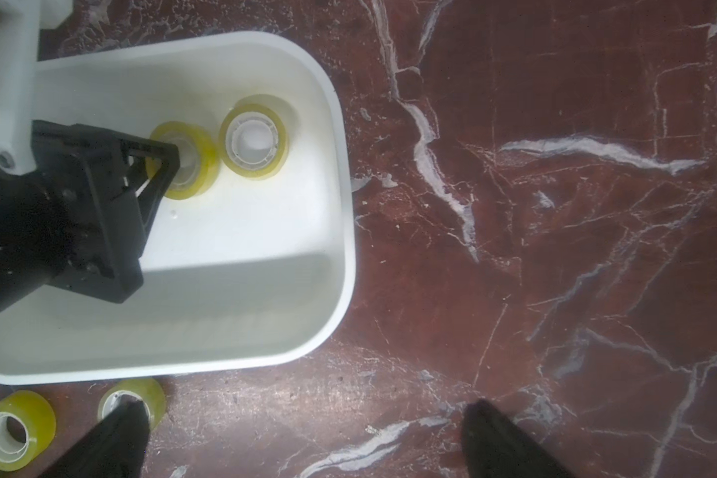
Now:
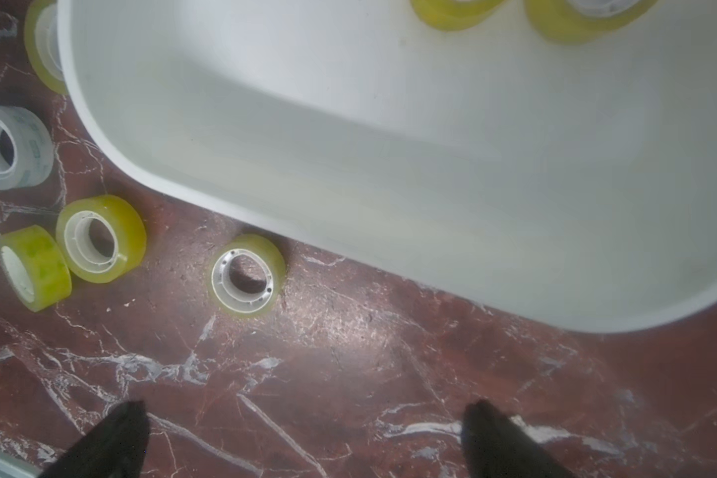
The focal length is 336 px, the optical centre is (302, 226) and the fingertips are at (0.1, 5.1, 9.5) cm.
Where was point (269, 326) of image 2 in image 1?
[168, 441]
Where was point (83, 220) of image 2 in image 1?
out of view
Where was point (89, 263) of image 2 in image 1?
[10, 454]
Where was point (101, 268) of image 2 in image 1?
[19, 455]
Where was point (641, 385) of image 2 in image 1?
[430, 362]
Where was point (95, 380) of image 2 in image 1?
out of view
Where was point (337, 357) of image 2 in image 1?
[226, 442]
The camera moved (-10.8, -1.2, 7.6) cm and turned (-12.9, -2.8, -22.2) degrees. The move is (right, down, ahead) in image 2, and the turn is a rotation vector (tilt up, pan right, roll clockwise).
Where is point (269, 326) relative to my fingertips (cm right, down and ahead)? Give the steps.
Match in image 1: (168, 441)
Lens distortion: small
With the camera's turn undone = (168, 441) rotated by (12.9, 2.8, 22.2) degrees = (148, 291)
Shift in x = 148 - 269 = -121 px
Pixels from centre = 148 - 302 = -154 px
Depth = (focal length * move right - pixels from centre * move ahead) / shift = (336 * (-10.8) - (-154) * 7.6) / (-121) = (-3628.8 - (-1170.4)) / (-121) = -2458.4 / (-121) = 20.3 cm
Right of the camera ~ -2.0 cm
Down from the camera ~ 5.6 cm
From the fingertips = (right, down, depth) - fingertips = (-2.0, 5.6, 20.3) - (0.1, 5.1, 9.5) = (-2.1, 0.5, 10.8) cm
Would closing now pinch that exact spot? no
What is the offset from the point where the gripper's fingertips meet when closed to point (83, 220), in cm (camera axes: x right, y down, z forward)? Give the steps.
Match in image 1: out of view, so can't triangulate
Depth ~ 20.3 cm
Right of the camera = (x - centre x) * depth / focal length = (83 - 302) * 20.3 / 336 = -13.2 cm
Down from the camera = (y - centre y) * depth / focal length = (220 - 226) * 20.3 / 336 = -0.4 cm
From the fingertips = (right, down, depth) - fingertips = (-13.2, -0.4, 20.3) - (0.1, 5.1, 9.5) = (-13.3, -5.5, 10.8) cm
Would closing now pinch that exact spot? no
